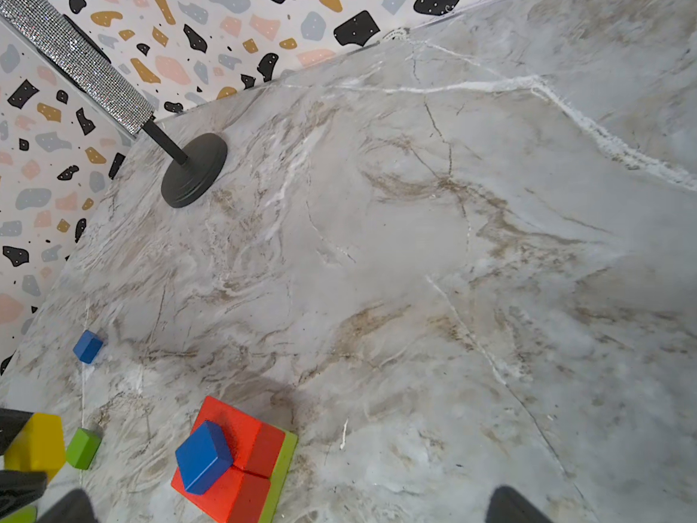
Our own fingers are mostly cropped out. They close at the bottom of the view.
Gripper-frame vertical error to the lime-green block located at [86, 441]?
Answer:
down 23.3cm
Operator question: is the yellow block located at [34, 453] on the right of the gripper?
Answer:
no
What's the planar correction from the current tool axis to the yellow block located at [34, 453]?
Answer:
left 12.7cm and down 7.8cm
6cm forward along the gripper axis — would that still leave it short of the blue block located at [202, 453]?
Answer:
yes
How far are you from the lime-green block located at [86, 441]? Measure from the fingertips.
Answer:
38.9cm
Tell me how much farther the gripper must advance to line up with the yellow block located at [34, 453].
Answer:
8.4cm
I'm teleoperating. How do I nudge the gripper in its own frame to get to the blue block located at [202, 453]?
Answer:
left 5.3cm, down 11.8cm and forward 11.8cm
